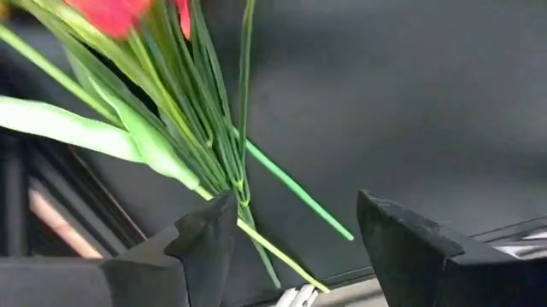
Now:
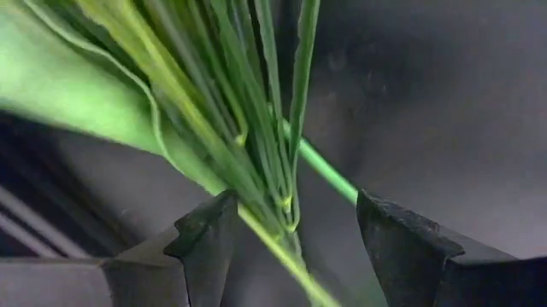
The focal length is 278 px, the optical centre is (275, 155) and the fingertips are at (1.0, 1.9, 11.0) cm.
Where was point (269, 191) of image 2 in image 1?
[228, 176]
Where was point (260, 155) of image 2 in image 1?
[221, 152]
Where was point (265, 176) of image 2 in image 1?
[225, 165]
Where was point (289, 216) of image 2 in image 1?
[242, 194]
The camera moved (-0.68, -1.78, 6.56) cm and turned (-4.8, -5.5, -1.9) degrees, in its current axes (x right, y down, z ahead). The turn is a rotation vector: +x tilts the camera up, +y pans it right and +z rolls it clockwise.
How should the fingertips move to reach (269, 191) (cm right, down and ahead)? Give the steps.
Same point in image 1: (228, 176)
Lens distortion: small
With the camera's turn undone = (228, 176) rotated by (4.8, 5.5, 1.9) degrees = (255, 151)
Disparity in y = 151 - 191 = -40 px
Pixels from centre = 151 - 155 = -4 px
Depth = (focal length × move down - pixels from centre × move ahead) / disparity = (278 × (-1.78) - (-4) × 6.56) / (-40) = (-494.84 - (-26.24)) / (-40) = -468.6 / (-40) = 11.7 cm
Right of the camera = (x - centre x) × depth / focal length = (269 - 275) × 11.7 / 278 = -0.3 cm
Down from the camera = (y - centre y) × depth / focal length = (191 - 155) × 11.7 / 278 = 1.5 cm
Offset = (right, down, depth) - fingertips = (-0.3, 1.5, 11.7) - (1.0, 1.9, 11.0) = (-1.3, -0.4, 0.7) cm
Is that point where the fingertips would close? maybe
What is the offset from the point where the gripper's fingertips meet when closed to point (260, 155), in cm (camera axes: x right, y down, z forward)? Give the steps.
Same point in image 1: (221, 152)
Lens distortion: small
With the camera's turn undone = (221, 152) rotated by (4.8, 5.5, 1.9) degrees = (249, 127)
Disparity in y = 127 - 155 = -28 px
Pixels from centre = 127 - 155 = -28 px
Depth = (focal length × move down - pixels from centre × move ahead) / disparity = (278 × (-1.78) - (-28) × 6.56) / (-28) = (-494.84 - (-183.68)) / (-28) = -311.16 / (-28) = 11.1 cm
Right of the camera = (x - centre x) × depth / focal length = (260 - 275) × 11.1 / 278 = -0.6 cm
Down from the camera = (y - centre y) × depth / focal length = (155 - 155) × 11.1 / 278 = 0.0 cm
Offset = (right, down, depth) - fingertips = (-0.6, 0.0, 11.1) - (1.0, 1.9, 11.0) = (-1.6, -1.9, 0.1) cm
Is that point where the fingertips would close? maybe
